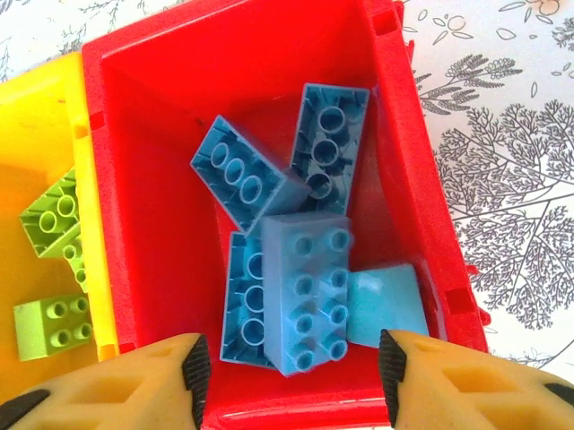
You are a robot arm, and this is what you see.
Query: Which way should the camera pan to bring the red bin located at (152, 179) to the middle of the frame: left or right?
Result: Left
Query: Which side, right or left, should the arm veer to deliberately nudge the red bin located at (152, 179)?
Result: Left
